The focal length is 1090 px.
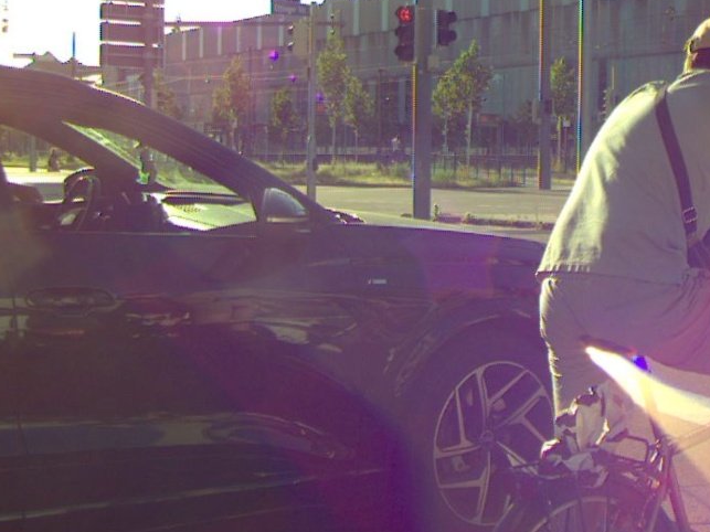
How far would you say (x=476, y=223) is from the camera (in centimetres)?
472

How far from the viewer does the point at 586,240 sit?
251cm

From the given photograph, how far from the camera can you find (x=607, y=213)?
2.50m

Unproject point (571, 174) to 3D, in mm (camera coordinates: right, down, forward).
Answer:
(513, -210, 2558)

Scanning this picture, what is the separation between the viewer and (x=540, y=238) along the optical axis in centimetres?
261

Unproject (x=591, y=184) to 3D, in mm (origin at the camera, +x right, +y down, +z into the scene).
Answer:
(557, -185, 2555)

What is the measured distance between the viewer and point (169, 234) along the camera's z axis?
3614 mm

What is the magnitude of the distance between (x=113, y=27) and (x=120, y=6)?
26.3 inches

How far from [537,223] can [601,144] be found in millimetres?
250

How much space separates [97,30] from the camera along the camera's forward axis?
32130 millimetres

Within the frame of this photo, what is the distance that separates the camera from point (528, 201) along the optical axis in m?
2.61

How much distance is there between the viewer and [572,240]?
254 cm

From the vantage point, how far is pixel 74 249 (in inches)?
186

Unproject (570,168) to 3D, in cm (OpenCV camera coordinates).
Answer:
(53, -23, 265)
